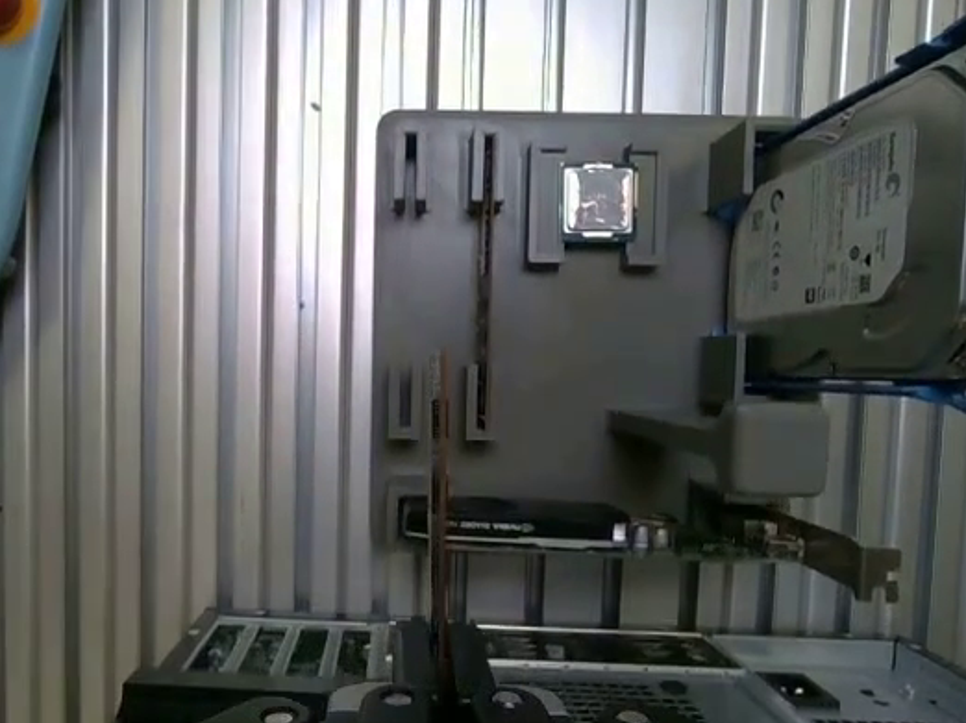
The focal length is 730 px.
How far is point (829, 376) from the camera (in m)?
0.273
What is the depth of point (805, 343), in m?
0.284
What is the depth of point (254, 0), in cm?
35.6
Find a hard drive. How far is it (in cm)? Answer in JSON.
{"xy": [852, 252], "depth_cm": 25.7}
